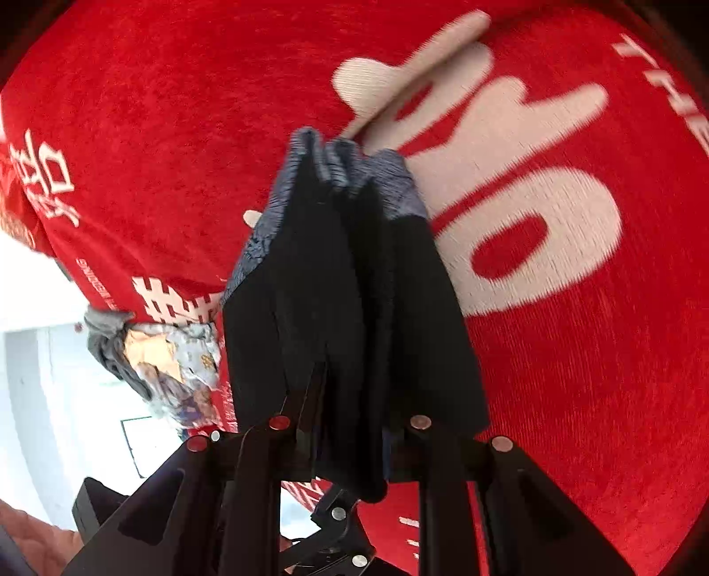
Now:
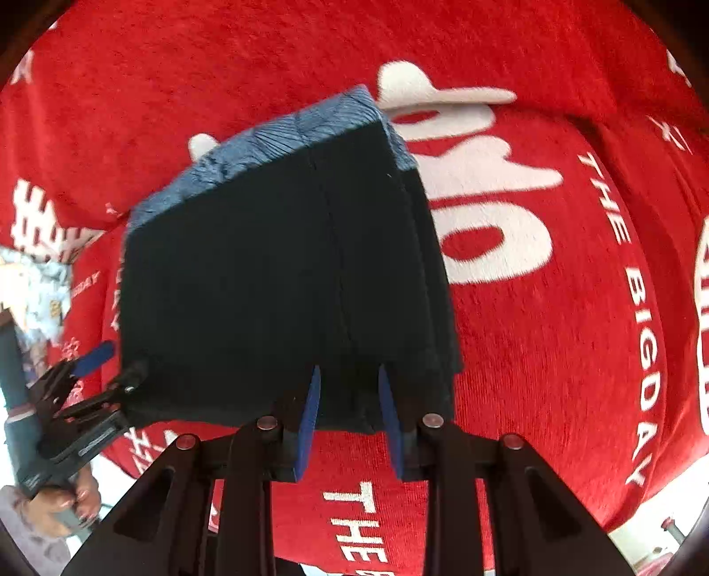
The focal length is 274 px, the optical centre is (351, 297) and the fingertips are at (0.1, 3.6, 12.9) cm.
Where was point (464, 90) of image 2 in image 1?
[427, 47]
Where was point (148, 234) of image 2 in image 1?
[231, 309]
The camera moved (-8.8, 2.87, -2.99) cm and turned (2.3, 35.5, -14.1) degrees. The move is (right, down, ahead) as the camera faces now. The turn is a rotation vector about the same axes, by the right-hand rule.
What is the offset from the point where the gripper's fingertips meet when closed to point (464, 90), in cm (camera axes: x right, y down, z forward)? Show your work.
Same point in image 1: (427, 47)
Lens distortion: large, but it mostly cancels out here
Corrected for the turn = (427, 47) rotated by (-2.3, -35.5, 14.1) degrees = (309, 79)
Shift in x = 309 − 464 = -155 px
Pixels from centre = 309 − 351 = -42 px
Depth = (focal length × move right − pixels from centre × move ahead) ÷ shift = (274 × (-8.8) − (-42) × (-2.99)) ÷ (-155) = (-2411.2 − 125.58) ÷ (-155) = -2536.78 ÷ (-155) = 16.4 cm
Right of the camera ≈ 9.4 cm
Down from the camera ≈ -17.2 cm
Offset = (right, down, depth) − fingertips = (9.4, -17.2, 16.4) − (0.1, 3.6, 12.9) = (9.3, -20.8, 3.5) cm
Would closing now pinch that exact spot? no
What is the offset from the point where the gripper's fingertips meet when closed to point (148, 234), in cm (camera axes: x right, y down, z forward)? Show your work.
Same point in image 1: (231, 309)
Lens distortion: too large to triangulate
Depth by eye ≈ 18.1 cm
Right of the camera ≈ -17.3 cm
Down from the camera ≈ -5.3 cm
Offset = (right, down, depth) − fingertips = (-17.3, -5.3, 18.1) − (0.1, 3.6, 12.9) = (-17.4, -8.9, 5.2) cm
Would closing now pinch that exact spot? no
